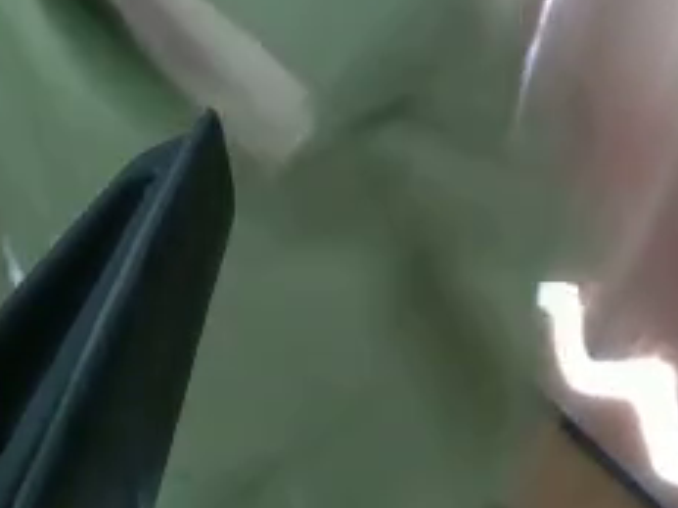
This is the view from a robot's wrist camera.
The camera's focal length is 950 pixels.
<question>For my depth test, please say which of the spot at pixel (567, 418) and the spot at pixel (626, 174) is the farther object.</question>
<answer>spot at pixel (567, 418)</answer>
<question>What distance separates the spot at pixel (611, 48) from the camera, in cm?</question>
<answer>92.3</answer>
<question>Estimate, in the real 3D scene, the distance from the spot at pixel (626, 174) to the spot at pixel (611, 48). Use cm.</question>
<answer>16.8</answer>
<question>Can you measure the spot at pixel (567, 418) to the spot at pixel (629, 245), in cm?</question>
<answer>25.9</answer>
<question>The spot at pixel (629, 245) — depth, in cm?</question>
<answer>110.7</answer>
